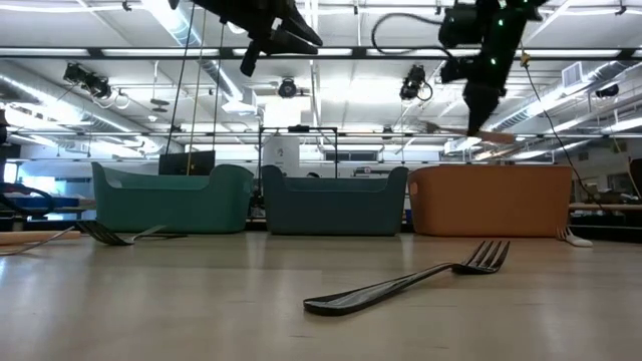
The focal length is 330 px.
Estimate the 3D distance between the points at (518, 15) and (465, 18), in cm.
8.0
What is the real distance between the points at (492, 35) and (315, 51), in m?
0.293
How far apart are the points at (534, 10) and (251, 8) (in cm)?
42.4
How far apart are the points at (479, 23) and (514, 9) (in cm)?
5.3
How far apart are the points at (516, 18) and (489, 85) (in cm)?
12.0
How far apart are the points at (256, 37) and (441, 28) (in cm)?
33.8
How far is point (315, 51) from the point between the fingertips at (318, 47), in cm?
0.8
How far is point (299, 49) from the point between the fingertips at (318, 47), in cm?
3.3
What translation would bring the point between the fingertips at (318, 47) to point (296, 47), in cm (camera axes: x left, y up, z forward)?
3.3, -0.6, -1.4
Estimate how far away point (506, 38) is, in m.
0.527
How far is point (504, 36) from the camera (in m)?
0.527
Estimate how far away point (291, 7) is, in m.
0.442
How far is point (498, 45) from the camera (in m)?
0.534
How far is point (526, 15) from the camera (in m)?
0.508
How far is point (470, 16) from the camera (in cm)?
55.7
